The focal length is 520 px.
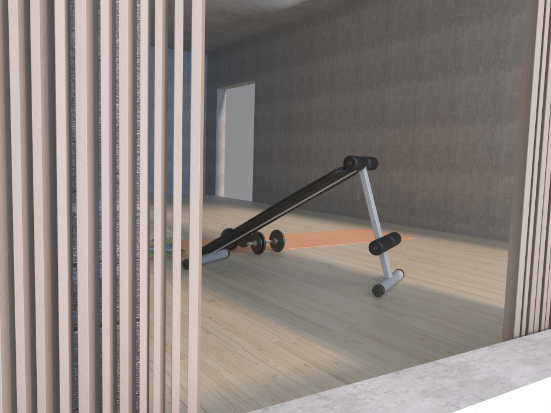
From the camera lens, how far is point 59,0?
2.34 ft

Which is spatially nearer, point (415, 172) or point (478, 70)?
point (478, 70)

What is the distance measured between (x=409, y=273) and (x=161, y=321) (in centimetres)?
275

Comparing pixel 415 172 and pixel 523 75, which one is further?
pixel 415 172

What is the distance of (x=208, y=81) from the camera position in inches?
404

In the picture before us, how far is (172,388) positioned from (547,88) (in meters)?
1.20

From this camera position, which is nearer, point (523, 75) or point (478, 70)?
point (523, 75)

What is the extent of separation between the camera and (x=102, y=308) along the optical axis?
0.79 m

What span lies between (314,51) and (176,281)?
6973 millimetres

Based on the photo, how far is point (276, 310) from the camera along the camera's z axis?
8.07ft

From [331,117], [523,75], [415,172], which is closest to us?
[523,75]

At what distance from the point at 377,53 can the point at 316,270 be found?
383cm

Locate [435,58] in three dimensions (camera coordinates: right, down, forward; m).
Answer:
(1.72, -1.59, 5.60)

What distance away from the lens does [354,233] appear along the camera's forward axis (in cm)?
522

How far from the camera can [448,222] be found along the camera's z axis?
5501mm

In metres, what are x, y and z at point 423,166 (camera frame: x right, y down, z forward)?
(1.65, -0.44, 5.76)

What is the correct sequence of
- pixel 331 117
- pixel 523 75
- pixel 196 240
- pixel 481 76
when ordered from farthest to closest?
pixel 331 117, pixel 481 76, pixel 523 75, pixel 196 240

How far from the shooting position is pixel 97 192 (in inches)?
31.7

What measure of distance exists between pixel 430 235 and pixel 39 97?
4.91 metres

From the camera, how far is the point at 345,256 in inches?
154

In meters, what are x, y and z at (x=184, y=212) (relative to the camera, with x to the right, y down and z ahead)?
(-1.19, 0.08, 6.83)

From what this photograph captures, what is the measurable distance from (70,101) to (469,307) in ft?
7.65

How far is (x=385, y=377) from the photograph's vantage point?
109cm
